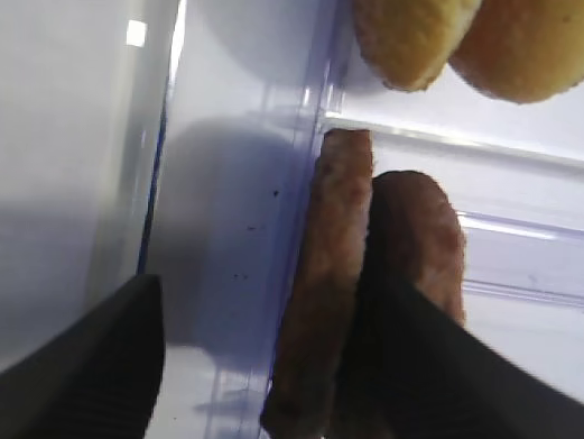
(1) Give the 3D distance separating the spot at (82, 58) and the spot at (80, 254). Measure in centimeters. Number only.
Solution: 7.3
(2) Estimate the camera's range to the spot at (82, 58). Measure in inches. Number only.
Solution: 7.7
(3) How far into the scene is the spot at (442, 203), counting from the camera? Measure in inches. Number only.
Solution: 5.9
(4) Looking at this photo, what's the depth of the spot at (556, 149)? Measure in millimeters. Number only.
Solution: 234
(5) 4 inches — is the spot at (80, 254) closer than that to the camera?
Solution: No
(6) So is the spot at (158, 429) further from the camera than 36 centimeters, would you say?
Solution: No
